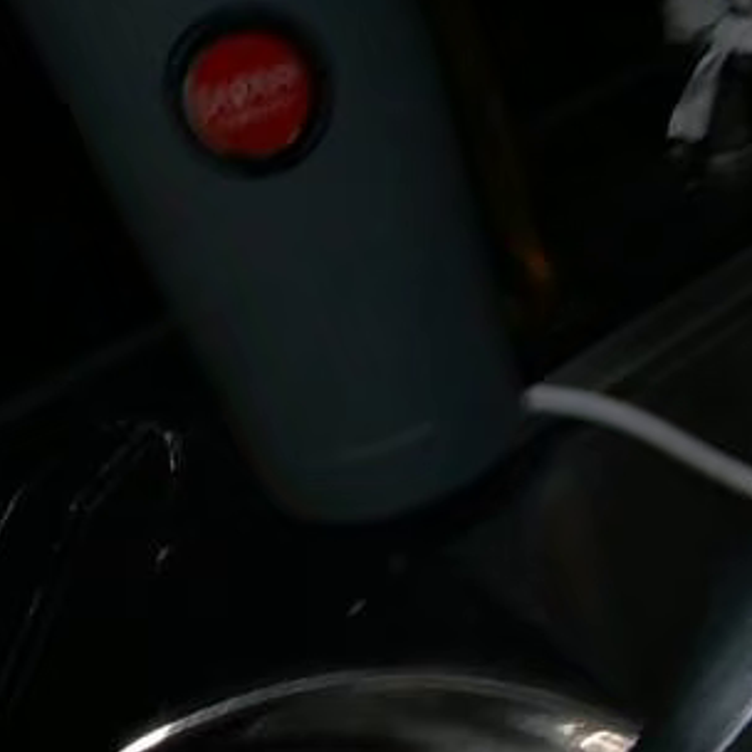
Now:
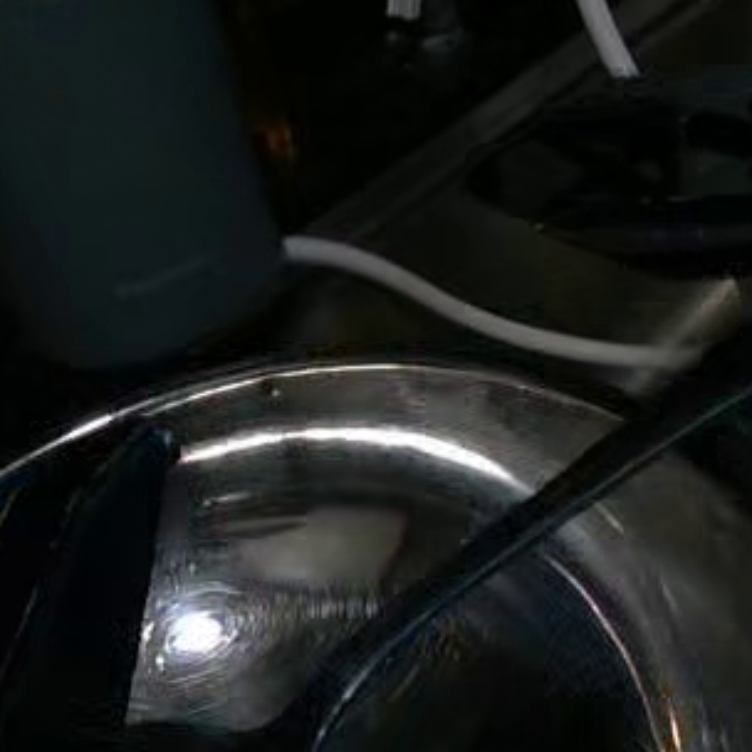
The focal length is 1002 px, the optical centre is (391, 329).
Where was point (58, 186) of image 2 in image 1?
[286, 352]
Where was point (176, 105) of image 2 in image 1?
[408, 274]
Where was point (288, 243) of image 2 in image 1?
[530, 394]
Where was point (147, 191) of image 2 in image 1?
[374, 358]
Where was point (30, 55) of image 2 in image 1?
[263, 233]
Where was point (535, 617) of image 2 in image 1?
out of view
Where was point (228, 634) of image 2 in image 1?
out of view
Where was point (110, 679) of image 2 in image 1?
on the gripper
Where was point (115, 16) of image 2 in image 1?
[346, 193]
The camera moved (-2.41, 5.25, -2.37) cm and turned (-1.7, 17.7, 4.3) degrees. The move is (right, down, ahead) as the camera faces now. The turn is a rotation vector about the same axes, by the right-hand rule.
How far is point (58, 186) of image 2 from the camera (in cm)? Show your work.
Match in image 1: (286, 352)
Lens distortion: small
Corrected for the turn = (286, 352) rotated by (1.7, -17.7, -4.3) degrees = (-47, 344)
Disparity in y = 344 - 186 = 158 px
Pixels from centre = 344 - 329 = 15 px
Depth = (focal length · move down - pixels from centre · move ahead) / disparity = (1002 · 5.25 - 15 · (-2.37)) / 158 = (5260.5 - (-35.55)) / 158 = 5296.05 / 158 = 33.5 cm
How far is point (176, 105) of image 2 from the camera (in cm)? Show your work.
Match in image 1: (408, 274)
Lens distortion: small
Corrected for the turn = (408, 274) rotated by (1.7, -17.7, -4.3) degrees = (84, 252)
Disparity in y = 252 - 105 = 147 px
Pixels from centre = 252 - 329 = -77 px
Depth = (focal length · move down - pixels from centre · move ahead) / disparity = (1002 · 5.25 - (-77) · (-2.37)) / 147 = (5260.5 - 182.49) / 147 = 5078.01 / 147 = 34.5 cm
